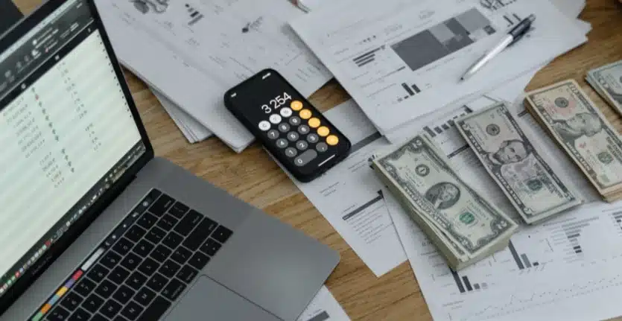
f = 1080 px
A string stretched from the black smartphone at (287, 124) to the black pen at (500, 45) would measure 26.5 centimetres.
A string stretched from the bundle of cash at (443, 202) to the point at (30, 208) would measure 40.9 centimetres.
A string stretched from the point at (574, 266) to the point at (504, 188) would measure 10.8 centimetres.
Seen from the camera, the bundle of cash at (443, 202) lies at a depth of 110.7 centimetres.
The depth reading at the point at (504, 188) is 112.2 centimetres.
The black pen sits 122.7 centimetres from the camera.
